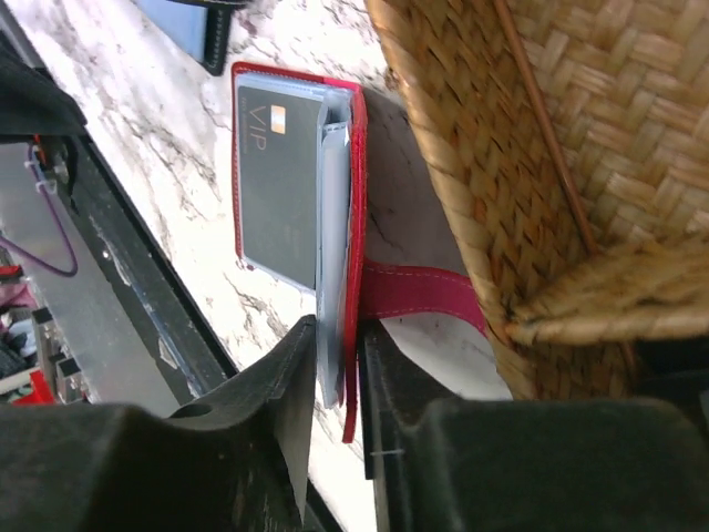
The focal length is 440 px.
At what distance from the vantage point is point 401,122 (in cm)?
15.9

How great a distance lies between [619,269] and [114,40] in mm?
341

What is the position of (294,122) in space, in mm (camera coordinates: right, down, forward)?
(-26, -60, 177)

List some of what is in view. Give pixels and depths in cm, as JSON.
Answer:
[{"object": "red card holder", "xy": [410, 297], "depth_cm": 15.8}]

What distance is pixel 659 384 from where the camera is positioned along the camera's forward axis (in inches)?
4.57

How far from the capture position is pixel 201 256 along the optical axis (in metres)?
0.30

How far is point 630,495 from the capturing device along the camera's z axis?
0.096ft

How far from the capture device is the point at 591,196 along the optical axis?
0.12 m

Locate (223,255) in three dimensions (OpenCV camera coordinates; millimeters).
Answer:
(-88, -9, 283)

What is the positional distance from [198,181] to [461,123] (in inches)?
8.79

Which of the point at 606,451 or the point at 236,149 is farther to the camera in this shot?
the point at 236,149

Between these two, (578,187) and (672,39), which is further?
(578,187)

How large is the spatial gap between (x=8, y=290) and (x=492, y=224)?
240.7 cm

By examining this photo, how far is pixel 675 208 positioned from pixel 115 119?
0.37 meters

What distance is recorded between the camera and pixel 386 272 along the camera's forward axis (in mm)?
151

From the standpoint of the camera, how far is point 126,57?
0.953ft

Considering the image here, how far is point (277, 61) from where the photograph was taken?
0.19 meters

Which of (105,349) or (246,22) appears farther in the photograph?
(105,349)
